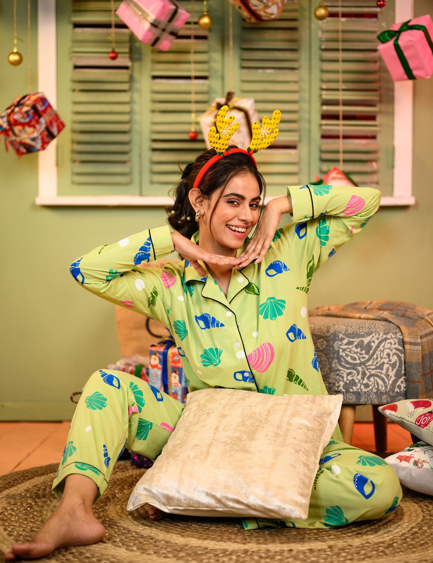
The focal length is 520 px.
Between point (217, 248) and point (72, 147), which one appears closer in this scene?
point (217, 248)

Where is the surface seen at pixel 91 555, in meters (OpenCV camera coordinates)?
(-0.26, 0.57, 1.06)

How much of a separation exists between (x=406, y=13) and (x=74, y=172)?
6.02ft

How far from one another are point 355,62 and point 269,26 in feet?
1.54

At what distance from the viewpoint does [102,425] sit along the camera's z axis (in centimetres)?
124

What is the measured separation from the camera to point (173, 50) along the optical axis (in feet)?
8.50

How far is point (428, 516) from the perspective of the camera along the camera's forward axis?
131 cm

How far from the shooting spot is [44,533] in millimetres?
1020

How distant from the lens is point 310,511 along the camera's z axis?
3.99 feet

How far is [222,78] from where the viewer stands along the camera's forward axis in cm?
262

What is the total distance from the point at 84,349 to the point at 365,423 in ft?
4.87

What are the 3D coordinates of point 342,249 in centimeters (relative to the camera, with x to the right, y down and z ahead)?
(65, -17, 266)

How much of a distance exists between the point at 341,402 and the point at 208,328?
407 mm

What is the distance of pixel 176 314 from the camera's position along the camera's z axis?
1.50m

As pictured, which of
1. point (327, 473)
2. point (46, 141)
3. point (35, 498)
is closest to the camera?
point (327, 473)

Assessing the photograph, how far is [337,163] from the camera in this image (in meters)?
2.63

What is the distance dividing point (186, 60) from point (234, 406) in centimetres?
193

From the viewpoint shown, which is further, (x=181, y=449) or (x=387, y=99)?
(x=387, y=99)

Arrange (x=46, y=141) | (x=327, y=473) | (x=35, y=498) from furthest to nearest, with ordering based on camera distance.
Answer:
1. (x=46, y=141)
2. (x=35, y=498)
3. (x=327, y=473)

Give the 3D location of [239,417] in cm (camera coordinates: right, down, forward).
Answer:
(6, 33, 126)

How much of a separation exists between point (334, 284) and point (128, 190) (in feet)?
3.82

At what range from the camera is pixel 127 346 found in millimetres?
2406
